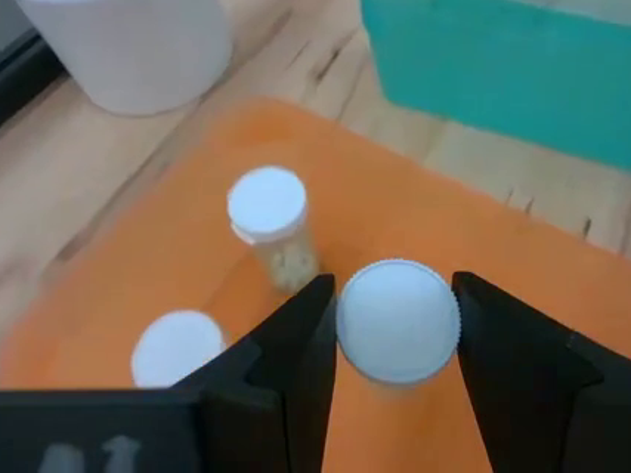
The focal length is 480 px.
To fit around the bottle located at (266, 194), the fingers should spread two centimetres.
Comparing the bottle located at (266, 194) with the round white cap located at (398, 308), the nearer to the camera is the round white cap.
